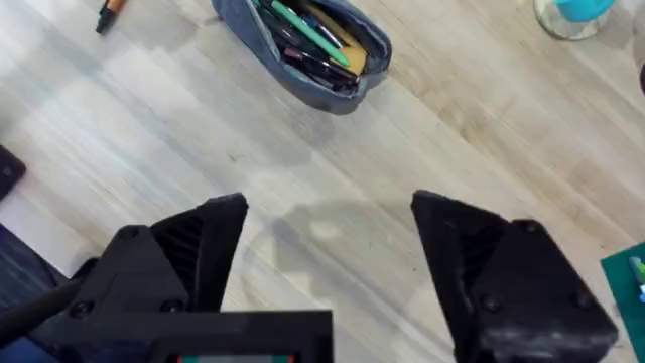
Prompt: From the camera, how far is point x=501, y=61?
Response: 478 millimeters

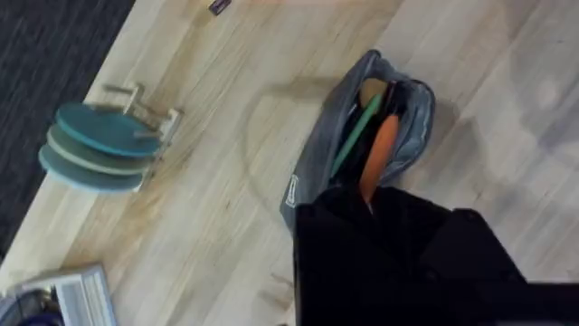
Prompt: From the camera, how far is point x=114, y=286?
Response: 492 millimeters

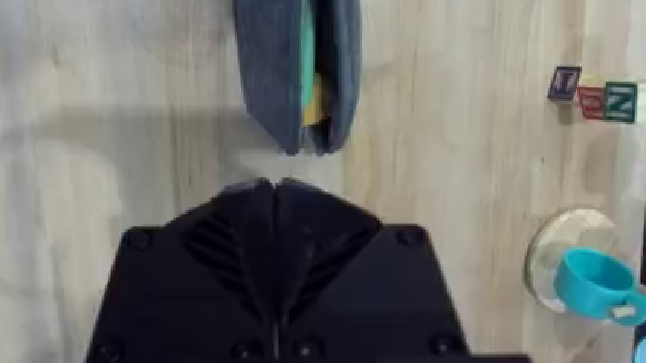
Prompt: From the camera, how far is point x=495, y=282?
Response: 531 millimeters

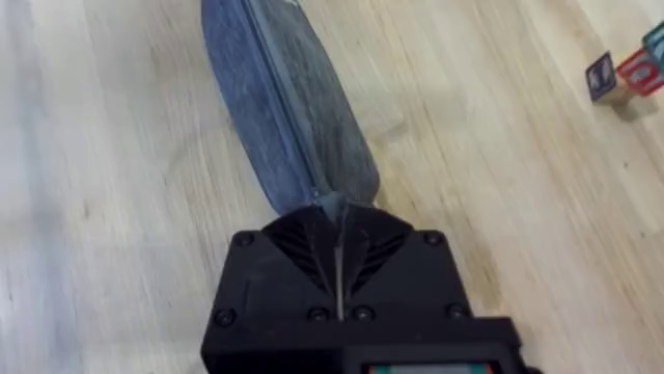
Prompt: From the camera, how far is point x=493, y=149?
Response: 298 millimeters

